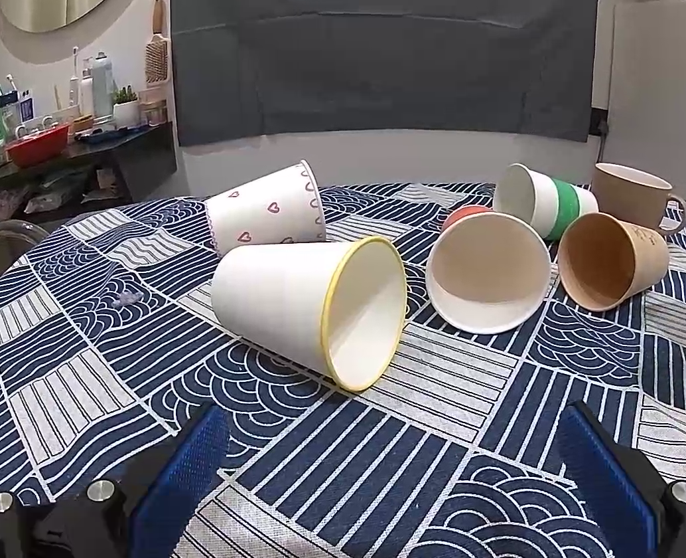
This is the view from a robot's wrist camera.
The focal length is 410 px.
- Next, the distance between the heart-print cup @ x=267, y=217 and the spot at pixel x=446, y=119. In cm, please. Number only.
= 84.1
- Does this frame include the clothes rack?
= No
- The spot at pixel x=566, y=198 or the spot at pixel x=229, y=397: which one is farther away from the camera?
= spot at pixel x=566, y=198
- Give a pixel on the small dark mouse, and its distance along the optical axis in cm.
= Can't see any small dark mouse
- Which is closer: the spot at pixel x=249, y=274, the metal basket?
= No metal basket in view
